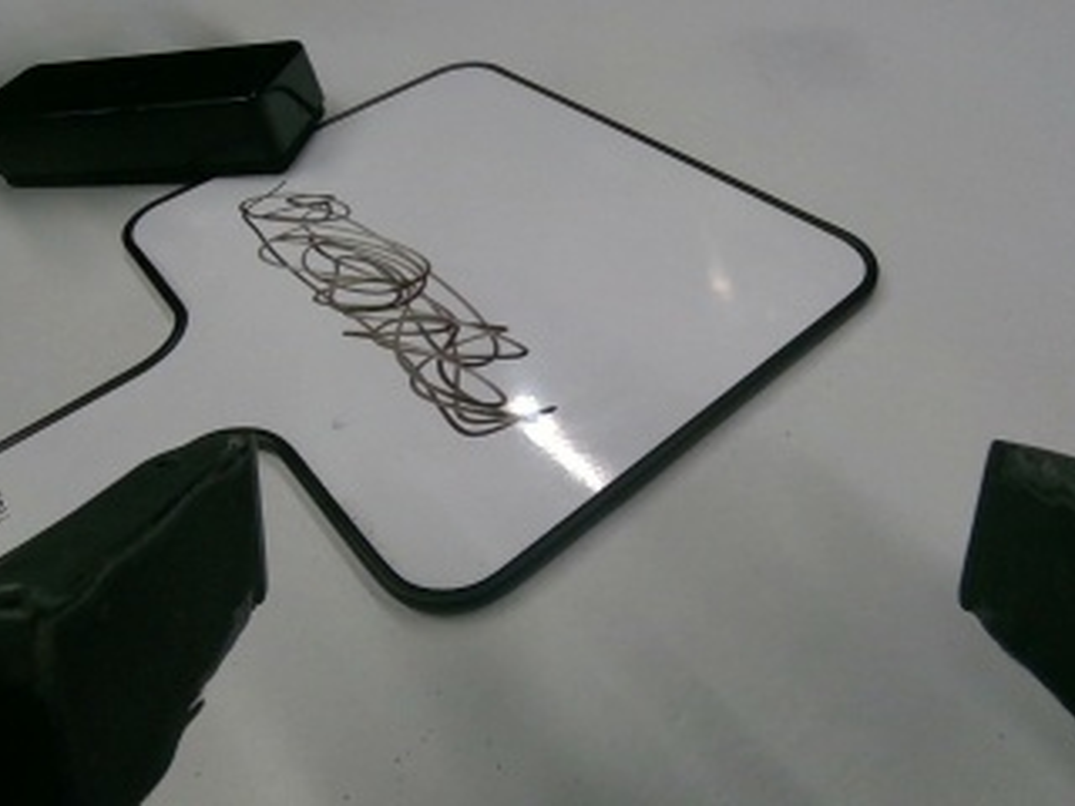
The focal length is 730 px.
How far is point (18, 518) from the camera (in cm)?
17.8
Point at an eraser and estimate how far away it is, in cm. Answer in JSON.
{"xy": [142, 109], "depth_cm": 25.5}
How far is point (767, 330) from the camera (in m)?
0.192
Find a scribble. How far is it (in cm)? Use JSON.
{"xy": [388, 310], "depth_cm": 21.2}
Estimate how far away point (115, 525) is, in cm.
6.5
